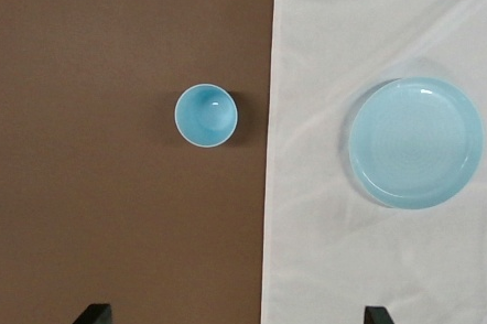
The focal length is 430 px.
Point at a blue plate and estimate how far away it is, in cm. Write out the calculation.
Position in the image: (415, 141)
Edges: (347, 143), (483, 143)
Apparent size = 483 - 347 = 136 px
True size: about 19.0 cm
Distance from the camera = focal length * true size / apparent size = 430 * 19.0 / 136 = 60.1 cm
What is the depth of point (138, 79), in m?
0.59
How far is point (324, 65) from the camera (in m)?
0.58
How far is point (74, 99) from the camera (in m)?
0.60
